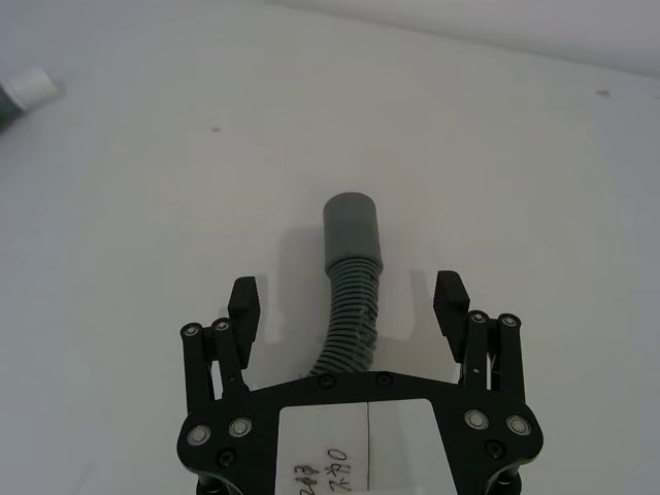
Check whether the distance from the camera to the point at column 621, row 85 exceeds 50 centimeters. No
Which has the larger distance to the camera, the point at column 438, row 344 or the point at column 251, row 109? The point at column 251, row 109
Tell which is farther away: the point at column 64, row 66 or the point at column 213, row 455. The point at column 64, row 66
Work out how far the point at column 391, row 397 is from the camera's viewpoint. About 11.5 centimeters
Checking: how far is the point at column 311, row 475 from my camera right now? About 9.8 centimeters
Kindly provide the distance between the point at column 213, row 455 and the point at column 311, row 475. About 2.6 centimeters
